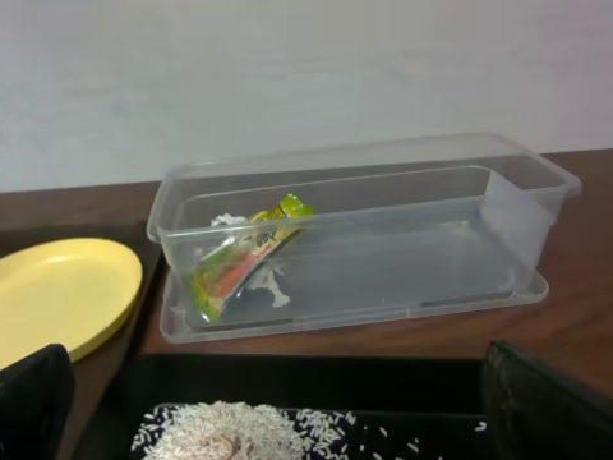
**How far to go forward till I'm level with the snack wrapper near 244,260?
A: 122 mm
B: 404 mm
C: 222 mm**
C

**In the left-right direction, how far is the snack wrapper near 244,260 from the fingers?
A: left by 21 mm
B: right by 21 mm**
A

